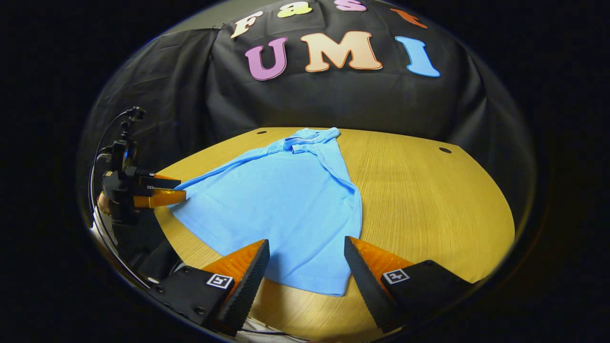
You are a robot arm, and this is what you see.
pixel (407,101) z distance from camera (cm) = 49.8
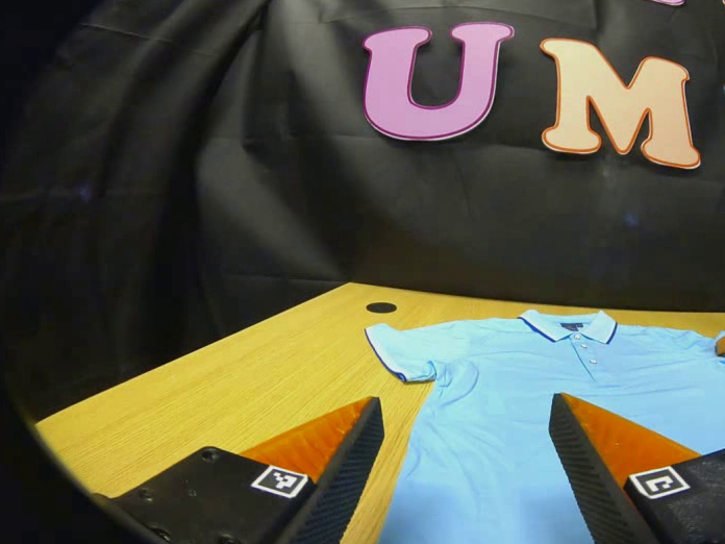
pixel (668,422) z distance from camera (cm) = 17.9
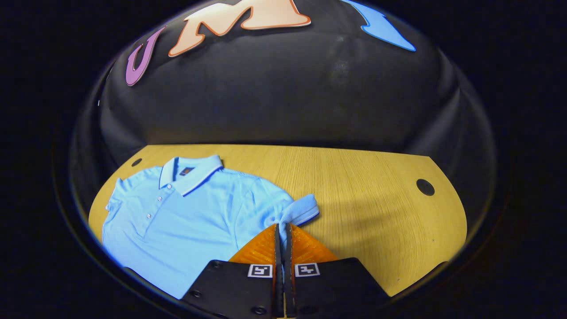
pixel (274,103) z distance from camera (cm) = 28.5
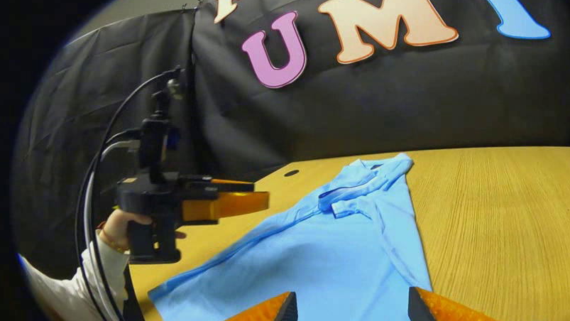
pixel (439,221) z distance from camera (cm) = 25.4
